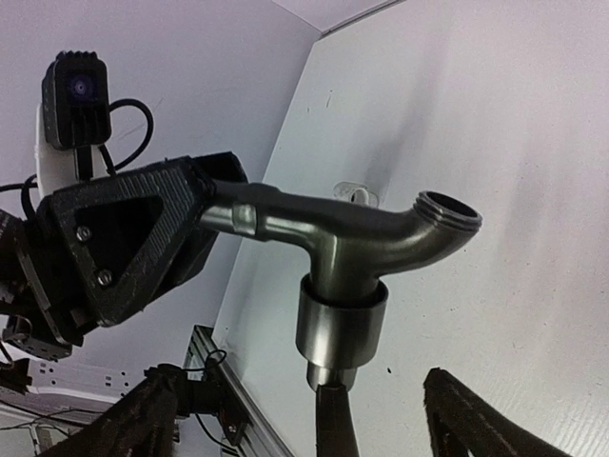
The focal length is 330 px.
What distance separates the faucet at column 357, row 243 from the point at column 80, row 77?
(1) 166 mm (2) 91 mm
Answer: (1)
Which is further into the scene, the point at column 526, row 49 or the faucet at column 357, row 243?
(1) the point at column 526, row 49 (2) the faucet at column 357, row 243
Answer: (1)
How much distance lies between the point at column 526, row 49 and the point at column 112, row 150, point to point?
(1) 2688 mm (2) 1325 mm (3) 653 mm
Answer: (3)
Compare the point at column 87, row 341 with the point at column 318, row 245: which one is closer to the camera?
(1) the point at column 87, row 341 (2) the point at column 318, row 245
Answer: (2)
